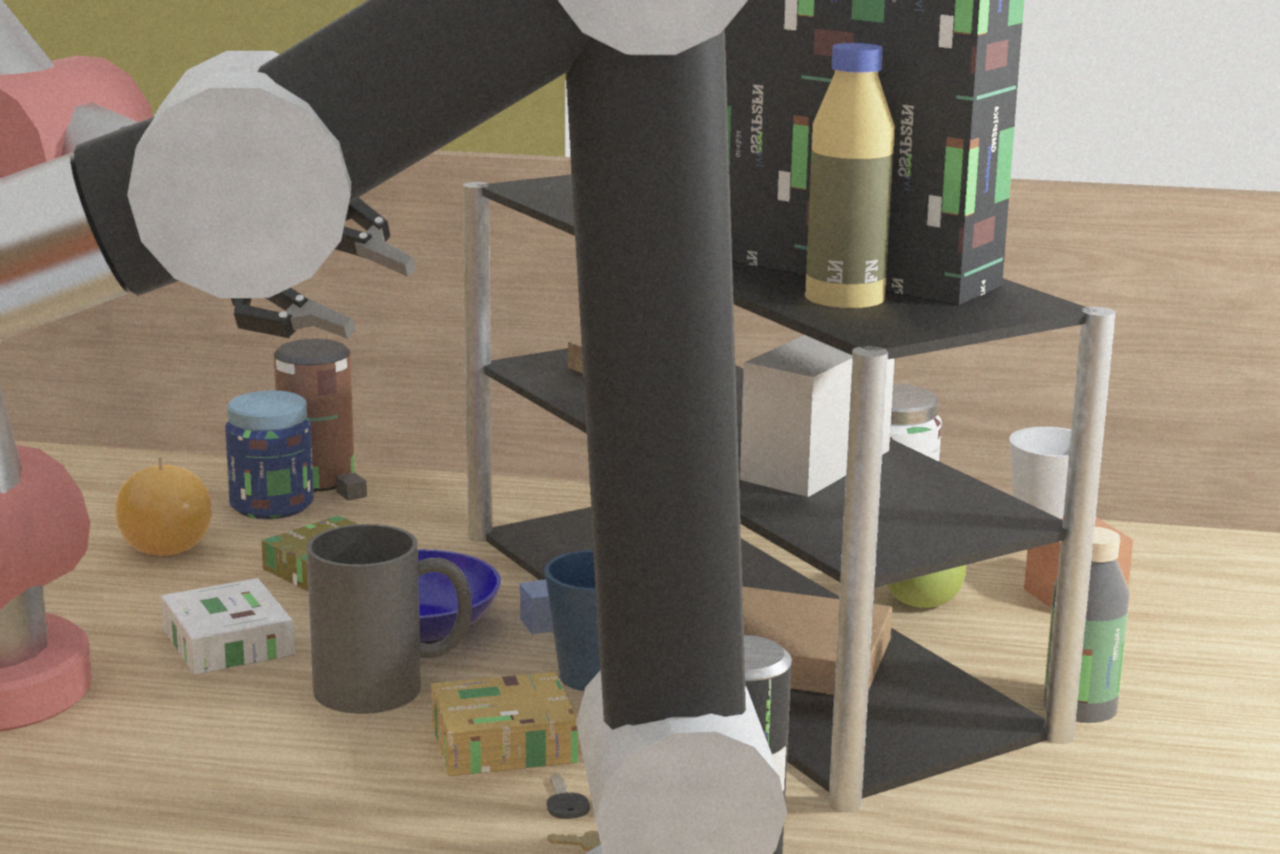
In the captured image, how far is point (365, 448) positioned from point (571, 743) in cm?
86.9

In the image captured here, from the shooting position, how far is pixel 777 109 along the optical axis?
50.76 inches

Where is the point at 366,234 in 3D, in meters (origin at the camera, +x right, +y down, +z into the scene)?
(-0.160, -0.113, 1.171)

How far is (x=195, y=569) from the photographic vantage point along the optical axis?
1581 mm

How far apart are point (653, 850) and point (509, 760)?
0.903ft

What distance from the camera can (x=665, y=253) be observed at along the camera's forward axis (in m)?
0.935

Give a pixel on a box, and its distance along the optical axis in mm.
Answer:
[503, 723], 1277 mm

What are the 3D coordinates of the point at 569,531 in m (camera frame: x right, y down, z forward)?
(-0.058, 0.086, 1.649)

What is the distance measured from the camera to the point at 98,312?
2.102 meters

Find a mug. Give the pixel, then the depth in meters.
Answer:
(372, 616), 1.333 meters

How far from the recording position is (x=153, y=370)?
2113 mm

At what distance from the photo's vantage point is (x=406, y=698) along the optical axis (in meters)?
1.368

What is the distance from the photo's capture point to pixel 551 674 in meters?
1.344

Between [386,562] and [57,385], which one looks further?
[57,385]

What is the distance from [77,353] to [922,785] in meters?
1.190

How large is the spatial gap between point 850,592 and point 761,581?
0.367m

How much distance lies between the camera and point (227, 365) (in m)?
2.097

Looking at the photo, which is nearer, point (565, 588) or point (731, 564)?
point (731, 564)

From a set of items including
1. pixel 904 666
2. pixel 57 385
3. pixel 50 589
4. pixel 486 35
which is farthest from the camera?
pixel 57 385
